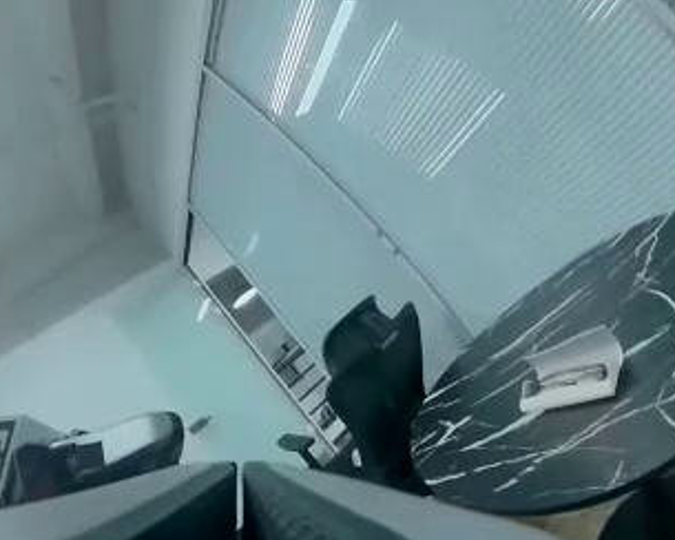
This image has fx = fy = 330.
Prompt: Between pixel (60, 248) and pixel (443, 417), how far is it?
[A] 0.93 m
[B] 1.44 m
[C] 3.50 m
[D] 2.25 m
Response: [C]

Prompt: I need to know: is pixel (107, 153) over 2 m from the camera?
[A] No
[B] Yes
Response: [B]

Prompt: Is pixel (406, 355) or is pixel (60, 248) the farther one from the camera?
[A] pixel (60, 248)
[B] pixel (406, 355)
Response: [A]

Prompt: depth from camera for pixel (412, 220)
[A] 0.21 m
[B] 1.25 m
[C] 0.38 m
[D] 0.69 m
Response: [B]

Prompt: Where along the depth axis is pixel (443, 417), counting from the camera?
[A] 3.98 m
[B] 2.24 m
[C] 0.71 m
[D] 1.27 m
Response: [C]

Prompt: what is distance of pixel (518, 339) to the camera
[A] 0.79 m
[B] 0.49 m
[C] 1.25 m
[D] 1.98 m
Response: [A]

